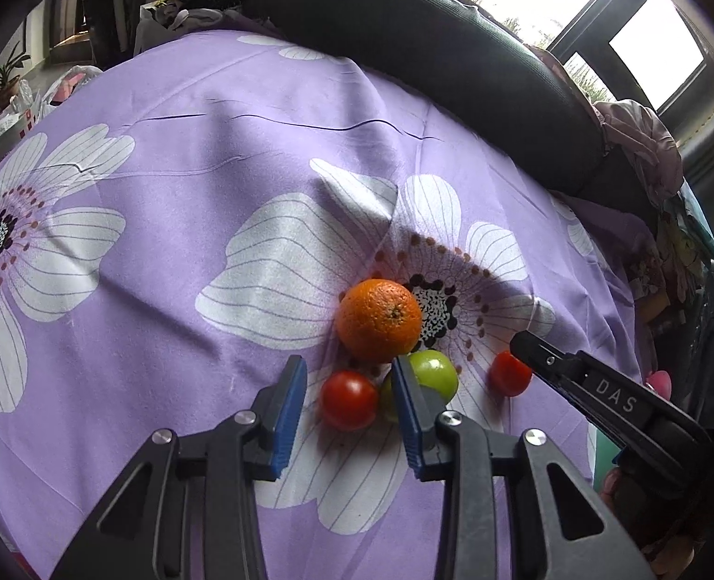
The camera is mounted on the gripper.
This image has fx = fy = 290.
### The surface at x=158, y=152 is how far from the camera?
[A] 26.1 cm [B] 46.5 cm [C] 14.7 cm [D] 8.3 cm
C

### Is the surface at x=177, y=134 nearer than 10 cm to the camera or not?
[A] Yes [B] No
B

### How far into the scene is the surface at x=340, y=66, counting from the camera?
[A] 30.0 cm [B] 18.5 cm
A

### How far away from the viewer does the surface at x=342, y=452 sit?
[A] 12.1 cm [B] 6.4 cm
A

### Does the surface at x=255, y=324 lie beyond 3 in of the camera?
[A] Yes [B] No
A

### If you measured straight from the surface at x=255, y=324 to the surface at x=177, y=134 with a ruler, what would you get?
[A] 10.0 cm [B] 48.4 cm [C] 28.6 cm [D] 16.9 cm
D

